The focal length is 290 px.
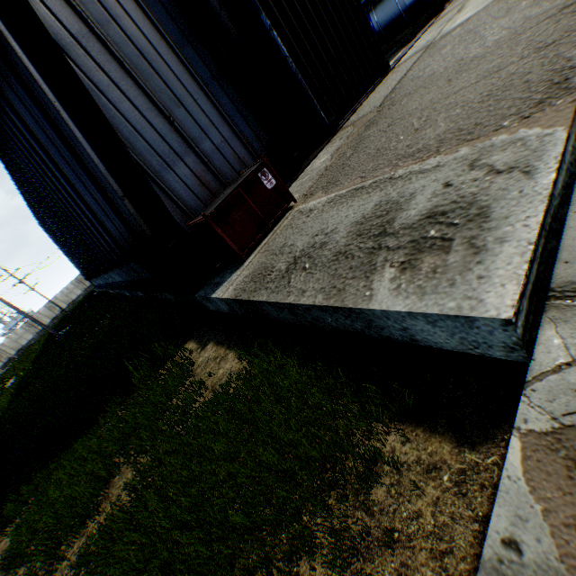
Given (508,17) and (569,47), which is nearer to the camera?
(569,47)

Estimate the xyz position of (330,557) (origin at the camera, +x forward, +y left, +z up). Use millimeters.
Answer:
(2023, -300, -1894)

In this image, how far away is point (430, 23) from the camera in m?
13.0

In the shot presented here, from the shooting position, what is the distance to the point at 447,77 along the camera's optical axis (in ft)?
19.7

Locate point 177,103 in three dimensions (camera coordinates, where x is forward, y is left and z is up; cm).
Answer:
(668, 256, 429)

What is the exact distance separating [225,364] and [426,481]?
11.6ft

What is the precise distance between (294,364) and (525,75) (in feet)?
16.3

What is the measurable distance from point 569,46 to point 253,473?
20.9 ft

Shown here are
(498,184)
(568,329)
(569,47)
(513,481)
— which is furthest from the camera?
(569,47)

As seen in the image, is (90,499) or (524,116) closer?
(524,116)

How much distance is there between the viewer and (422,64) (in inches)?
331

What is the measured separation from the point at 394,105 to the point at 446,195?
17.8 feet

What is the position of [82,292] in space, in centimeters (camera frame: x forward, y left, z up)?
(5806, 4146, -82)

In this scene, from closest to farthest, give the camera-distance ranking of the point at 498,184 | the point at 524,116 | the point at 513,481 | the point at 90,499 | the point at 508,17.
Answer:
the point at 513,481 < the point at 498,184 < the point at 524,116 < the point at 90,499 < the point at 508,17

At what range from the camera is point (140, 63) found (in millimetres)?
6223

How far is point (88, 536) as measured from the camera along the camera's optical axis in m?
4.03

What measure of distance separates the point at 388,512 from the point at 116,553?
10.4 feet

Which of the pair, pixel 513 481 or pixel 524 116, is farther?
pixel 524 116

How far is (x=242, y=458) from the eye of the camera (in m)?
3.17

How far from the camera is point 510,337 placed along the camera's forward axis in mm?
1906

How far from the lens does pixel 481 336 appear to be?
6.78 ft

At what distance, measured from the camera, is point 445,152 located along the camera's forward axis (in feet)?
12.5

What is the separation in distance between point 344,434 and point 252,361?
2017 mm
